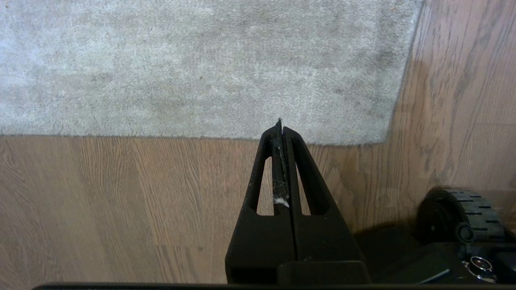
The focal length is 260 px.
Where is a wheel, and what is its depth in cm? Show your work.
Pixel: (452, 208)
Edges: (417, 216), (497, 214)
Size in the image = sqrt((497 - 417)**2 + (216 - 214)**2) = 80 px
Physical size ~ 14.1 cm
Distance from the camera = focal length * physical size / size in the image = 260 * 14.1 / 80 = 45.8 cm
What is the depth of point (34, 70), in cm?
45.2
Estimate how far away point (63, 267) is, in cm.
66.4
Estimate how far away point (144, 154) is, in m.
0.515
